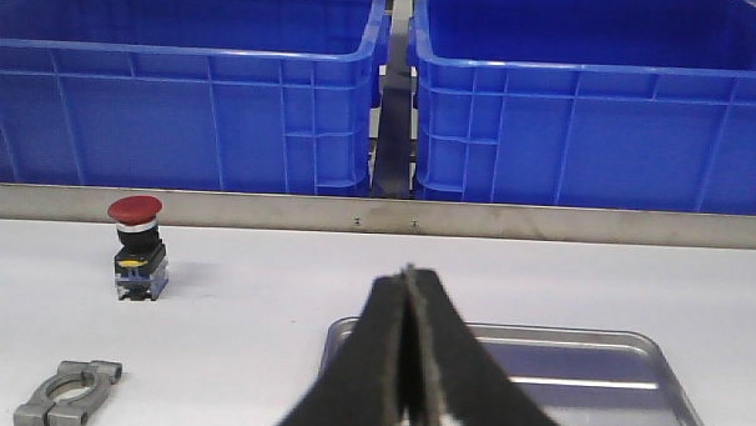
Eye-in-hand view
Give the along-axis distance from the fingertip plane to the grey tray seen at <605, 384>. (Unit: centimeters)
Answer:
approximately 23.2 cm
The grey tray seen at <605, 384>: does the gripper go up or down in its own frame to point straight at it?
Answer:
down
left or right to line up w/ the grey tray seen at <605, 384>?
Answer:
right
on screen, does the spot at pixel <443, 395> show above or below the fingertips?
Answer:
below
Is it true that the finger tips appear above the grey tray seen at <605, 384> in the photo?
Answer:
yes
